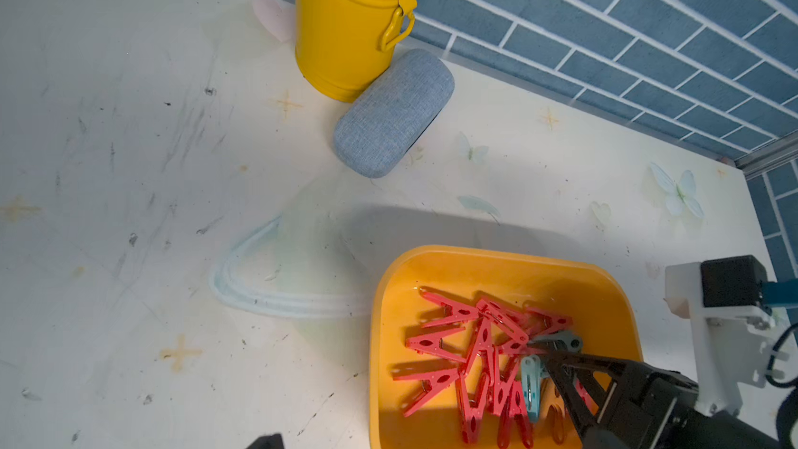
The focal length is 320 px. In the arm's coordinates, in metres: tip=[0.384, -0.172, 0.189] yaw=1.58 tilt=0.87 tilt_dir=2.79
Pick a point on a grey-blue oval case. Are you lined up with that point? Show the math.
Grey-blue oval case: at (394, 112)
Where the gripper would land if lowered straight down: (344, 397)
Error right in the image ≈ 0.018 m
Error up in the image ≈ 0.228 m
Image right, in the arm's axes = (cos(yaw), sin(yaw)) = (cos(1.58), sin(1.58)) = (-0.009, 1.000)
Image up, in the arm's axes = (-sin(yaw), cos(yaw)) = (-1.000, -0.009)
Move = error right × image right + error up × image up = 0.018 × (-0.009, 1.000) + 0.228 × (-1.000, -0.009) = (-0.228, 0.016) m
Target = tip + move = (0.384, -0.172) + (-0.228, 0.016) = (0.156, -0.156) m
Length of the move = √((-0.228)² + 0.016²) = 0.229 m
Lined up (within 0.02 m)? 0.229 ≥ 0.02, so no
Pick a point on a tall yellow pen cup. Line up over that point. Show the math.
Tall yellow pen cup: at (346, 26)
Where the gripper would land if lowered straight down: (344, 397)
Error right in the image ≈ -0.033 m
Error up in the image ≈ 0.260 m
Image right, in the arm's axes = (cos(yaw), sin(yaw)) = (cos(1.58), sin(1.58)) = (-0.009, 1.000)
Image up, in the arm's axes = (-sin(yaw), cos(yaw)) = (-1.000, -0.009)
Move = error right × image right + error up × image up = -0.033 × (-0.009, 1.000) + 0.260 × (-1.000, -0.009) = (-0.260, -0.035) m
Target = tip + move = (0.384, -0.172) + (-0.260, -0.035) = (0.124, -0.207) m
Length of the move = √((-0.260)² + (-0.035)²) = 0.262 m
Lined up before the move (within 0.02 m)? 0.262 ≥ 0.02, so no
